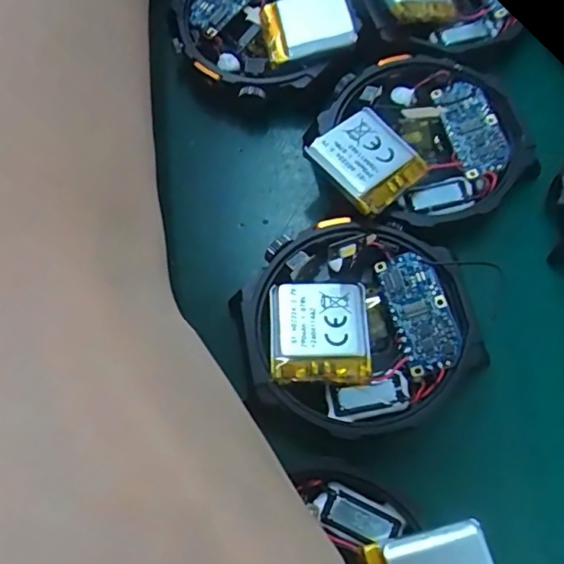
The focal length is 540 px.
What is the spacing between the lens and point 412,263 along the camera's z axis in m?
0.124

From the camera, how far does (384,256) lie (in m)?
0.126

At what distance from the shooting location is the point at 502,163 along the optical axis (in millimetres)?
132

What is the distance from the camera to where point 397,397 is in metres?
0.117

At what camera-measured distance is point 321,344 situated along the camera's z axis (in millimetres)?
118

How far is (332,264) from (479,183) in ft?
0.141

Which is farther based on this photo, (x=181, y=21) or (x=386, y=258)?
(x=181, y=21)

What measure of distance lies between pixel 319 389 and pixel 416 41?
96mm

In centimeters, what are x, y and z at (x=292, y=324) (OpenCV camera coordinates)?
(0.2, 0.9, 11.8)

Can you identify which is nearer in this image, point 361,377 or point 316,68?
point 361,377

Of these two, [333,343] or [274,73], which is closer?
[333,343]

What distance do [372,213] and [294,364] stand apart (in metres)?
0.039

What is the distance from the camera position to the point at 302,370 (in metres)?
0.115

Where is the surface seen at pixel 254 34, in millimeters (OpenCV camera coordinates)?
(-8, -71, 155)

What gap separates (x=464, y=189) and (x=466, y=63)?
0.036 meters

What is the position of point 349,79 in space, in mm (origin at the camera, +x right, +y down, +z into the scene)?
(18, -53, 141)

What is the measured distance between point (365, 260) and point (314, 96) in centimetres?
5.0

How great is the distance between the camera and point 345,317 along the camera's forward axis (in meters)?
0.120

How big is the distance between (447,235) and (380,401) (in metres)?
0.042

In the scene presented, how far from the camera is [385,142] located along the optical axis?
0.130 m

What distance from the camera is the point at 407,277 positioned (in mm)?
123
